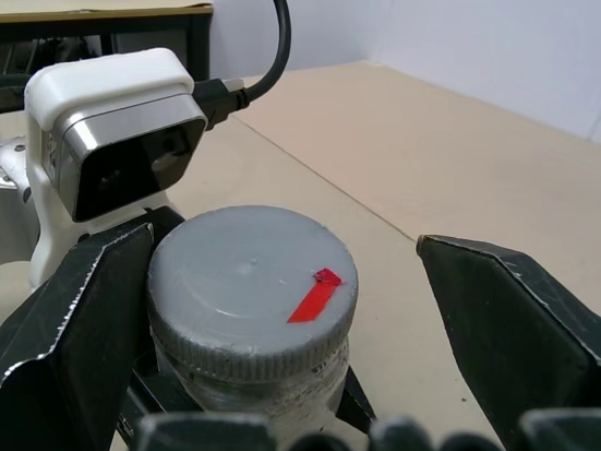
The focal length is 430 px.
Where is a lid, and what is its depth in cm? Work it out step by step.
Pixel: (253, 284)
Opposite edges: (148, 294), (357, 294)
Apparent size = 357 - 148 = 209 px
Physical size ≈ 4.6 cm
Distance = focal length × physical size / apparent size = 430 × 4.6 / 209 = 9.5 cm
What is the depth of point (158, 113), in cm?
12.4
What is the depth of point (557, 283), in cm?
6.8
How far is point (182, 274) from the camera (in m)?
0.098
